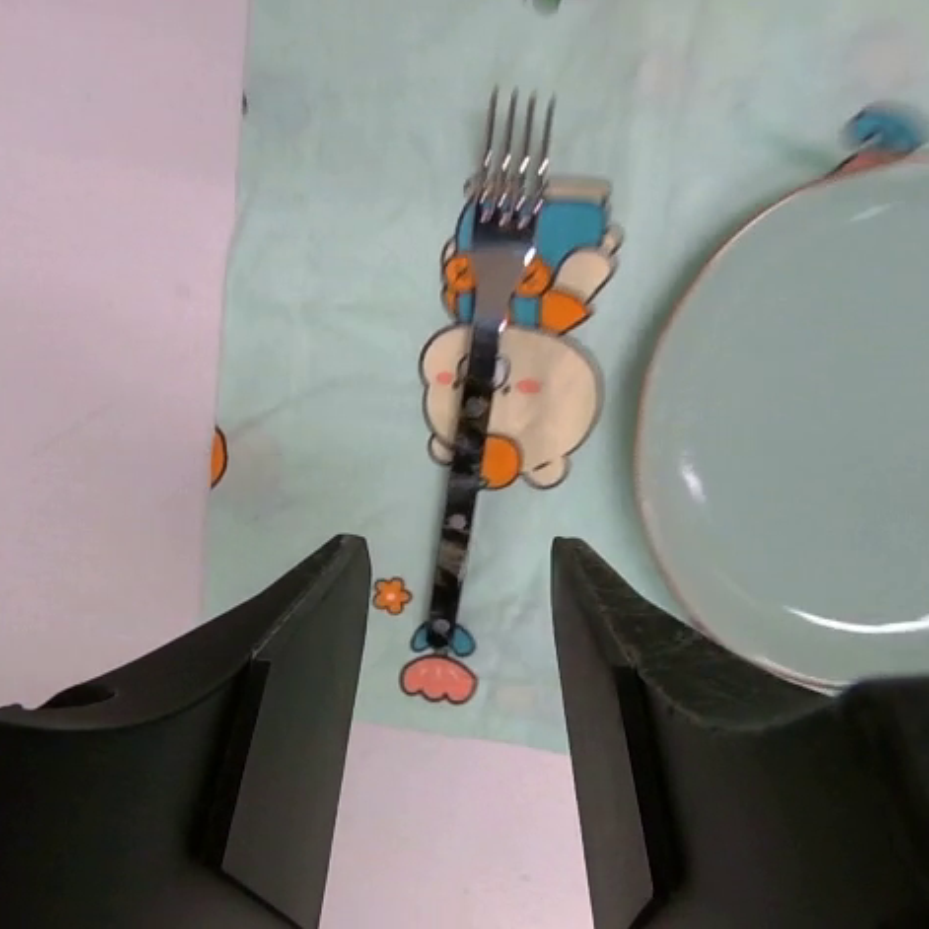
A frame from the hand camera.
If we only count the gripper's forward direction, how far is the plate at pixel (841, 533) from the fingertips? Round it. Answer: 9 cm
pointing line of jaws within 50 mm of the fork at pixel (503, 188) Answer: yes
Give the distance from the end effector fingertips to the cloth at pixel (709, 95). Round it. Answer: 21 cm
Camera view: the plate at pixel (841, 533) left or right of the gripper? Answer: right
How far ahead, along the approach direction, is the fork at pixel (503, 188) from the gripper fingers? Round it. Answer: 17 cm
